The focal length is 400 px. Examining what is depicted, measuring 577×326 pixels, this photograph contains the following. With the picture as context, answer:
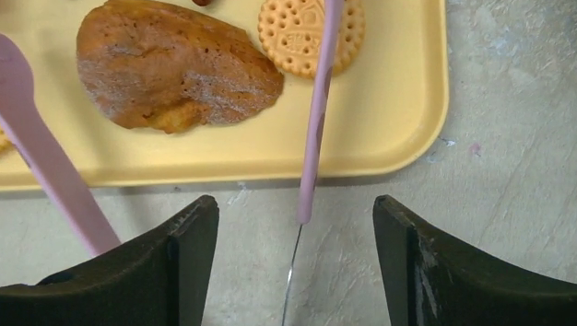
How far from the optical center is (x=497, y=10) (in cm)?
18.2

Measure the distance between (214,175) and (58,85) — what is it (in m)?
0.09

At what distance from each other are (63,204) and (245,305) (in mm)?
96

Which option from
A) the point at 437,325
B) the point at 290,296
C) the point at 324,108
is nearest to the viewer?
the point at 437,325

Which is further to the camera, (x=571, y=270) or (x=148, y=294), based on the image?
(x=571, y=270)

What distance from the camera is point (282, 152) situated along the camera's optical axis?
0.19 m

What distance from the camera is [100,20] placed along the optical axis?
176 millimetres

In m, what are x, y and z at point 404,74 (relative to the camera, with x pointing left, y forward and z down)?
(-0.054, 0.185, -0.041)

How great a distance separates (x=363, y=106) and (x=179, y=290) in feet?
0.41

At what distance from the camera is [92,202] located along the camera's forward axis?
0.19 meters

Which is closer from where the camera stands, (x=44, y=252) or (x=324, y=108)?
(x=324, y=108)

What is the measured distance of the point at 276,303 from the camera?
7.86 inches

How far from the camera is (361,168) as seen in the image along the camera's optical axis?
185mm

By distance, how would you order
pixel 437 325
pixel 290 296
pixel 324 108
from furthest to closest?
1. pixel 290 296
2. pixel 324 108
3. pixel 437 325

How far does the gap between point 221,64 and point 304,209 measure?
76mm

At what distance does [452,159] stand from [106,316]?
164mm

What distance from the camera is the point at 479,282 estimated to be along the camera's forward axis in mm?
69

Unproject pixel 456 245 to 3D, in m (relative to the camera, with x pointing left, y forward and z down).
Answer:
(-0.039, 0.091, 0.019)

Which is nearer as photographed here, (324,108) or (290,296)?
(324,108)

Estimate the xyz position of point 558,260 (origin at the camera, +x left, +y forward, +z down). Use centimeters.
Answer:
(-12.7, 18.3, 4.6)

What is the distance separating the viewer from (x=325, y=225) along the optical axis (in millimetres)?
195

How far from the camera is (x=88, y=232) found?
18.0cm

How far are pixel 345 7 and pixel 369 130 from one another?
0.185 ft
